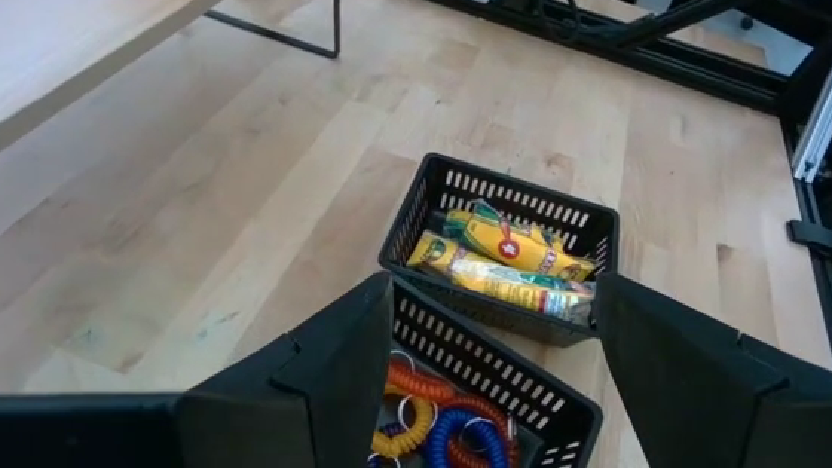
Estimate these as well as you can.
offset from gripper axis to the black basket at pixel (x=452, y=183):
0.8 cm to the left and 5.9 cm down
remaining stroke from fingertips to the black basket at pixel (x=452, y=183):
27.0 cm
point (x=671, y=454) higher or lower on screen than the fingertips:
lower
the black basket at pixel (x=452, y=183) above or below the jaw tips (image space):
above
